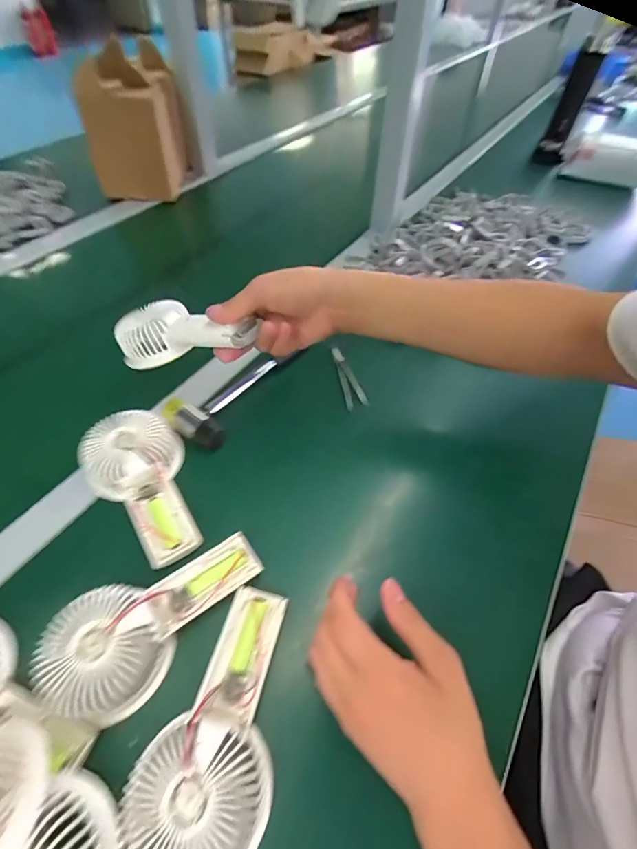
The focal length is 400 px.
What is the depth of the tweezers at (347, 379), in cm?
47.9
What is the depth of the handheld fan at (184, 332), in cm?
41.3
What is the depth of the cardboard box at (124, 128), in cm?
75.5
